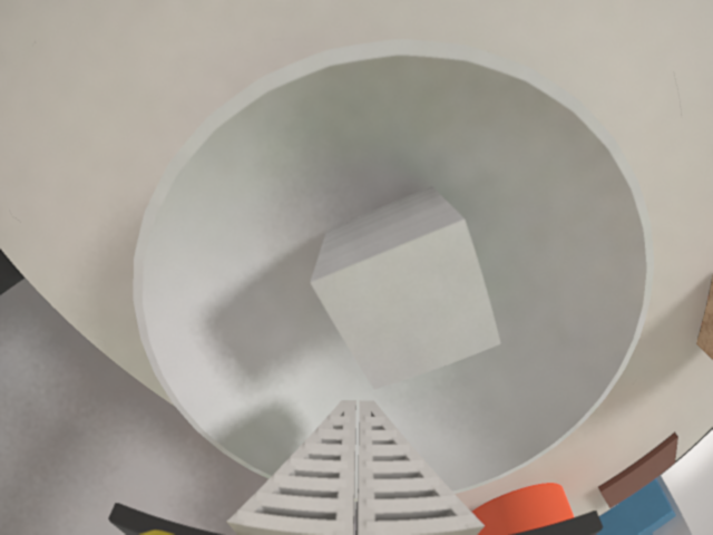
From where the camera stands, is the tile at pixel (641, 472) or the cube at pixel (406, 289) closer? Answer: the cube
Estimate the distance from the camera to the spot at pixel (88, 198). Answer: About 3.7 in from the camera.
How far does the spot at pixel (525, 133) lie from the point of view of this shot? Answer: Looks like 2.5 in.
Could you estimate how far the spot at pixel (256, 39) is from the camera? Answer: The camera is 2.9 in from the spot at pixel (256, 39).
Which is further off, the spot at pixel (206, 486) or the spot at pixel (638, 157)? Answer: Looks like the spot at pixel (206, 486).
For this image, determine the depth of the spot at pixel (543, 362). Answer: About 4.0 in from the camera.
